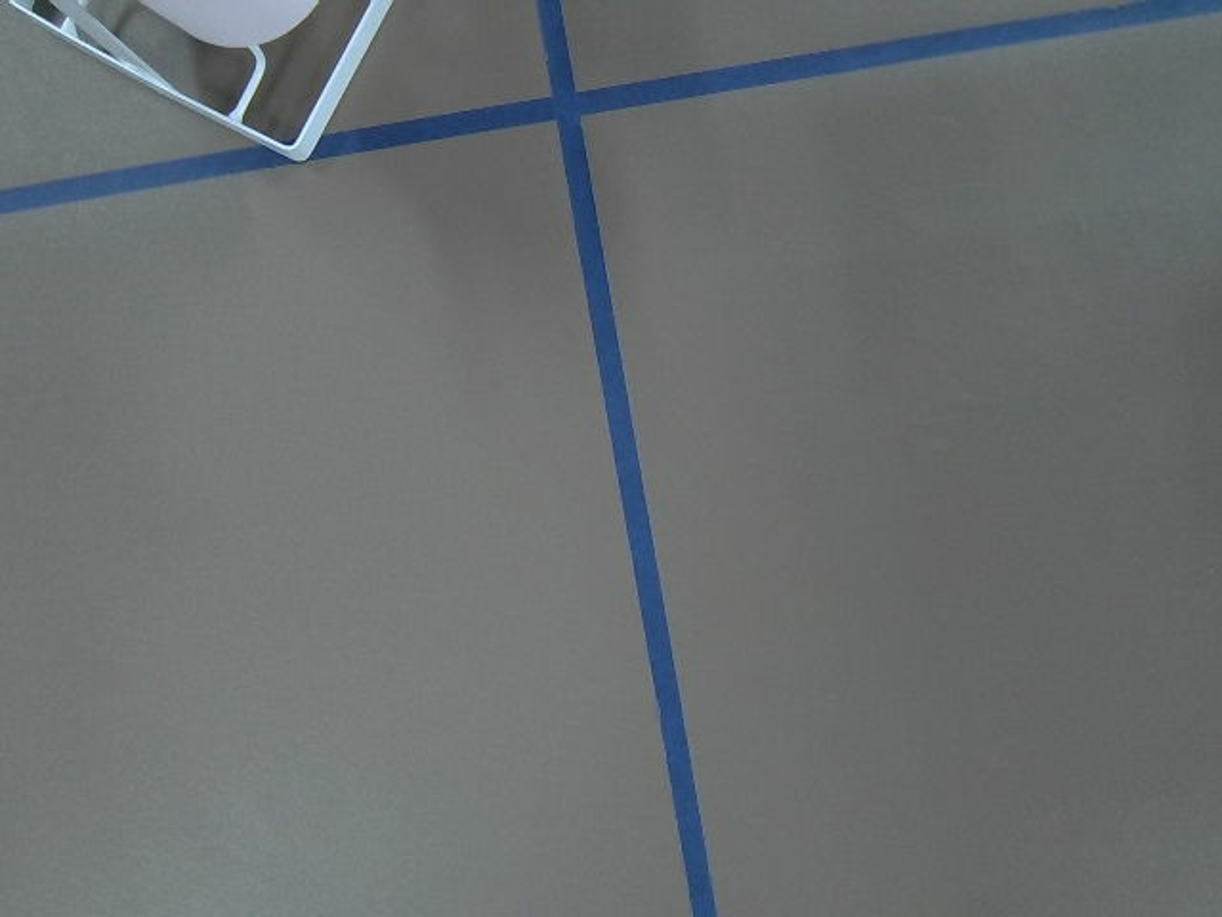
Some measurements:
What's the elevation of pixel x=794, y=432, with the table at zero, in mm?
0 mm

